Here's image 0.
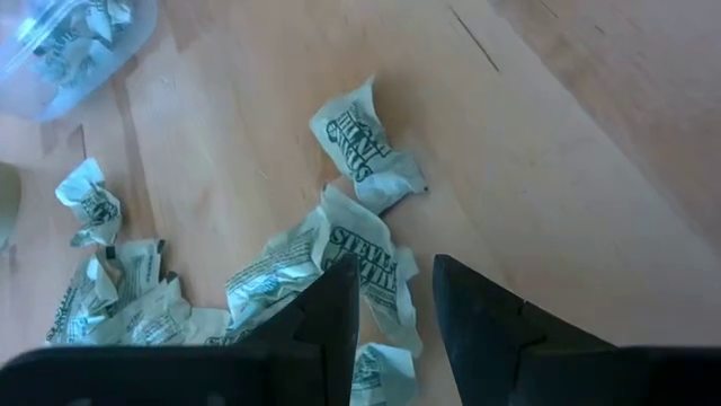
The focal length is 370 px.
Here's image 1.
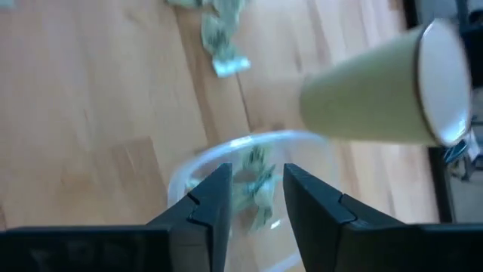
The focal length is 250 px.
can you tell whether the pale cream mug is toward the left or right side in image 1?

right

